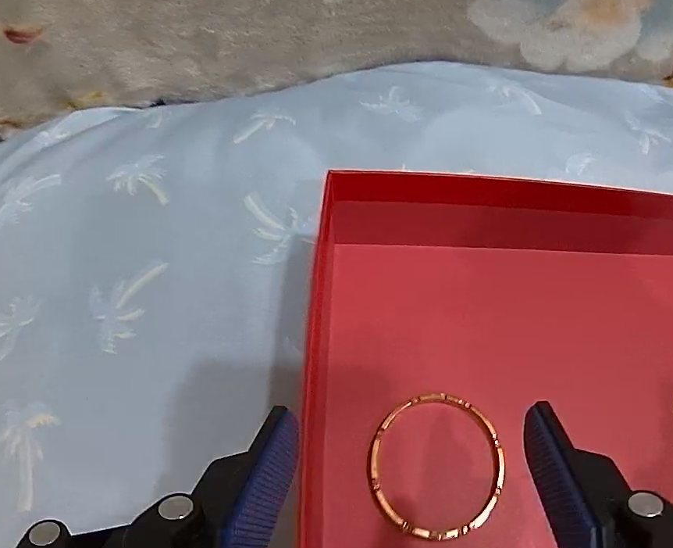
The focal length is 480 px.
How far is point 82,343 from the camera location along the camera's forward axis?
20.9 cm

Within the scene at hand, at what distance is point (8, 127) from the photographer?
35.2 centimetres

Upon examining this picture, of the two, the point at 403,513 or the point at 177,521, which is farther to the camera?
the point at 403,513

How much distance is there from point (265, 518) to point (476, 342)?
0.15 meters

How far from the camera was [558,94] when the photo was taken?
30.4 centimetres

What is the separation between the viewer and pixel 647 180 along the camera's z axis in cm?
24.9

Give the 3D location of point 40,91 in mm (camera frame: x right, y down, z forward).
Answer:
(-254, -151, 328)

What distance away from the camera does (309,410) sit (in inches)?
6.00

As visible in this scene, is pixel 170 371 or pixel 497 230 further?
pixel 497 230

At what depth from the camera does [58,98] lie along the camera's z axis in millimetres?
338

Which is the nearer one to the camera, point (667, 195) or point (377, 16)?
point (667, 195)

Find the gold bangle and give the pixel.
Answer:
[436,467]

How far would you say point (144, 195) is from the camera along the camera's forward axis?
264 millimetres

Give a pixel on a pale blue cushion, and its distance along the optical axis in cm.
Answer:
[95,288], 22.7 cm

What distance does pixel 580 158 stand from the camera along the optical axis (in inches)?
10.14

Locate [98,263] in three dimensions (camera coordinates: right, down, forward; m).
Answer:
(-0.128, -0.006, 0.236)

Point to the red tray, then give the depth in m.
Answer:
(564, 205), 0.217 m

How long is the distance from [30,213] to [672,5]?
0.49m

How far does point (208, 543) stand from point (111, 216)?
8.90 inches

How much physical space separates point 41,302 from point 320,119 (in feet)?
0.66
